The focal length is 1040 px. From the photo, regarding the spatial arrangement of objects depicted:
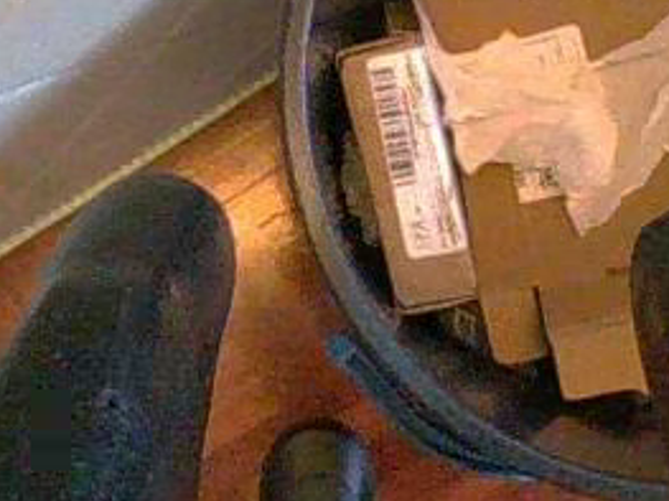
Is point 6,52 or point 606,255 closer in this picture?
point 6,52

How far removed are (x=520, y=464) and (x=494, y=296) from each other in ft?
0.416

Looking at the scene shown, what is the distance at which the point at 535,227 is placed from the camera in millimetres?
488

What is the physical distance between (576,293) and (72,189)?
272 millimetres

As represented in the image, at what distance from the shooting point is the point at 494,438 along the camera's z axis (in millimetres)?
359

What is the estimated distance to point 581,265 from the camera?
47.2 cm

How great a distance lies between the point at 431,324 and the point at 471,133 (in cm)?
9.3

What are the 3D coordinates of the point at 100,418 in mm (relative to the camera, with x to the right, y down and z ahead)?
(-15, 11, 67)

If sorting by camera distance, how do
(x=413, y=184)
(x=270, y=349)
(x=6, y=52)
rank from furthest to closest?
(x=270, y=349) > (x=413, y=184) > (x=6, y=52)

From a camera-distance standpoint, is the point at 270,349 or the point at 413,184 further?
the point at 270,349

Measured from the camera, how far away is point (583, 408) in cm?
44.8

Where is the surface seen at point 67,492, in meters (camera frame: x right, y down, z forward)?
(-0.016, 0.014, 0.062)

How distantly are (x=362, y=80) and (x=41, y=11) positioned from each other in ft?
0.611

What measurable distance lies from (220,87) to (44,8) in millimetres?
254

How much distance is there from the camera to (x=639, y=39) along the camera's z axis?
1.580ft

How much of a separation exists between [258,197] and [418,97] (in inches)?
7.22

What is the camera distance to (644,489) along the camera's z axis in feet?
1.200

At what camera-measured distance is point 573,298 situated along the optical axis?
46.4 cm

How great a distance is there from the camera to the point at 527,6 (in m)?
0.484

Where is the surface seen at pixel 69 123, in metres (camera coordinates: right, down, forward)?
(-0.111, -0.053, 0.431)

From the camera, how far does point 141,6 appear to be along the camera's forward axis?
1.134 feet

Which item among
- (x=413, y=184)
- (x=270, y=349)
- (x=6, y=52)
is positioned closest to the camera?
(x=6, y=52)
